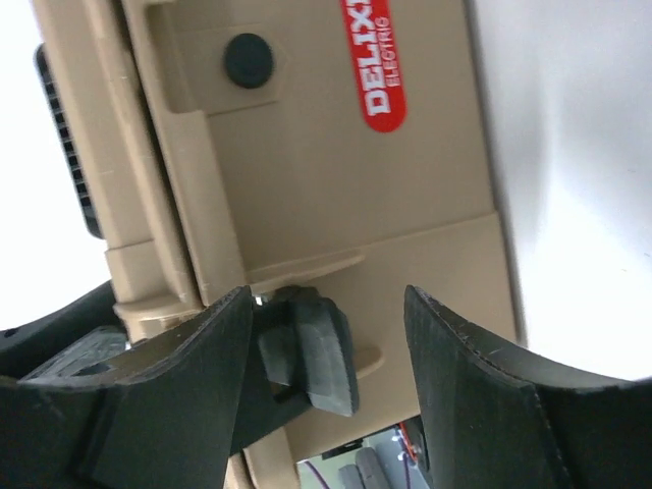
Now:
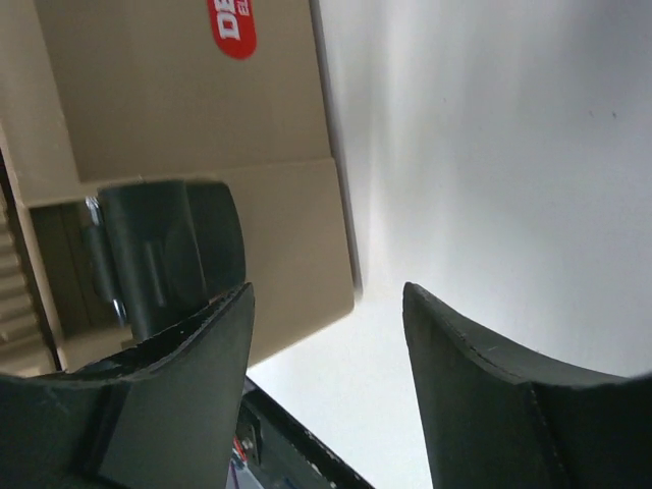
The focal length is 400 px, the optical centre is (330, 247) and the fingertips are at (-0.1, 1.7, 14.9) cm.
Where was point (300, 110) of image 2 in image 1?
[455, 168]
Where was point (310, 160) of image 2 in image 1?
[468, 219]
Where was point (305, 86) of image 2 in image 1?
[462, 139]
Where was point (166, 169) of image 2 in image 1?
[324, 247]
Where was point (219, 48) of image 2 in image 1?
[368, 126]
